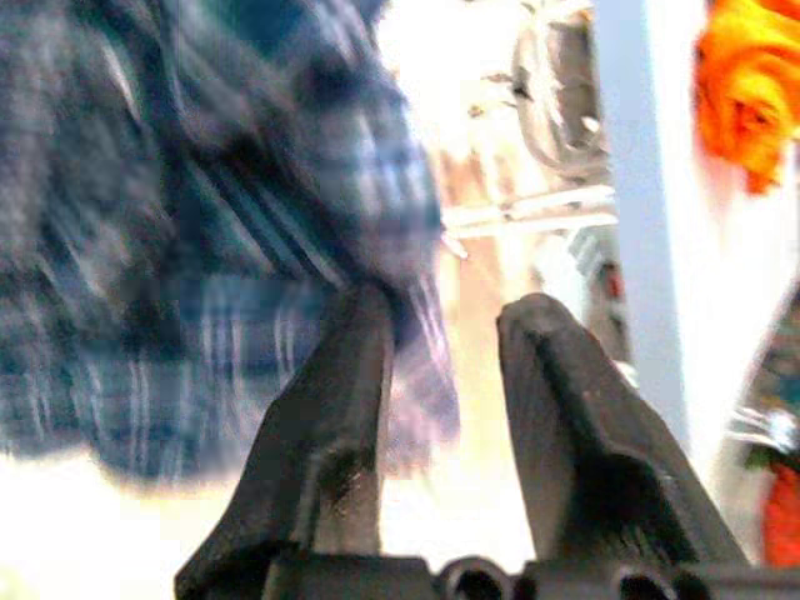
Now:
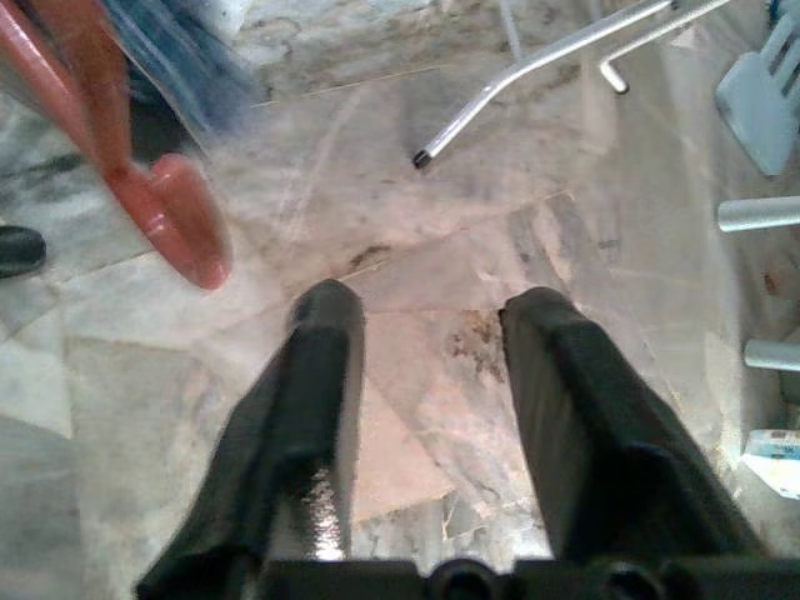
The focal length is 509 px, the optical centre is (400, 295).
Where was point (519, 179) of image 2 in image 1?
hidden
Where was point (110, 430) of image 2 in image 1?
out of view
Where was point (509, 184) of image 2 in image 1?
hidden
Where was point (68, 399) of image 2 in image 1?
out of view
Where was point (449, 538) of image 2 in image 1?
out of view
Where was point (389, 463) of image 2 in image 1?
out of view
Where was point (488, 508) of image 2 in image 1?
out of view
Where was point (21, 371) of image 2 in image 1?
out of view
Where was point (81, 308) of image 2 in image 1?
out of view
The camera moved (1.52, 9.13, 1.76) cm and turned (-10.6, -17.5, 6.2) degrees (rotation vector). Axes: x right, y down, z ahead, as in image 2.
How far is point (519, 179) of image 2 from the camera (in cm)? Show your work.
In image 1: hidden, so can't triangulate
Estimated depth: about 101.3 cm
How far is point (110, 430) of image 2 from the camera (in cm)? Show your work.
In image 1: out of view, so can't triangulate
Estimated depth: about 73.1 cm
